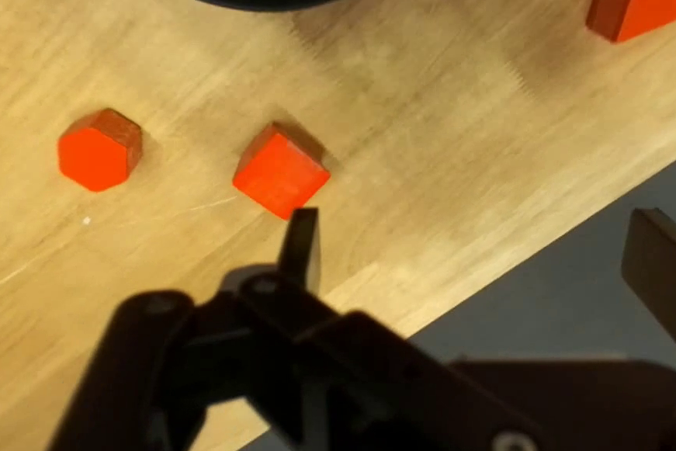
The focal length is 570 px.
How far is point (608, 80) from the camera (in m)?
0.341
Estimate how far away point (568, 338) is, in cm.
44.0
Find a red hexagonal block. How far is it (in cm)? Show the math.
Location: (99, 146)
Edges: (78, 183), (121, 115)
Size in the image = √((121 - 78)² + (183 - 115)²) = 80 px
True size ≈ 4.3 cm
Distance from the camera = focal length · true size / size in the image = 570 · 4.3 / 80 = 30.6 cm
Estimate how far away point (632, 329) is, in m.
0.443
